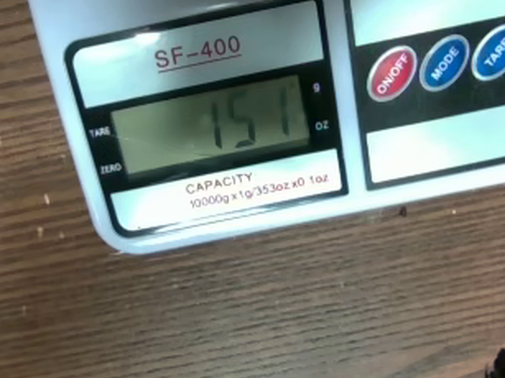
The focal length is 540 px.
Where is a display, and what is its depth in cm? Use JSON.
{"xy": [239, 120], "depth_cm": 14.7}
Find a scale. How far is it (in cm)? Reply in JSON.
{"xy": [323, 63], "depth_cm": 14.2}
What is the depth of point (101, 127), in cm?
14.5
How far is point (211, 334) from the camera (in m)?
0.179
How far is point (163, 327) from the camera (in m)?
0.178
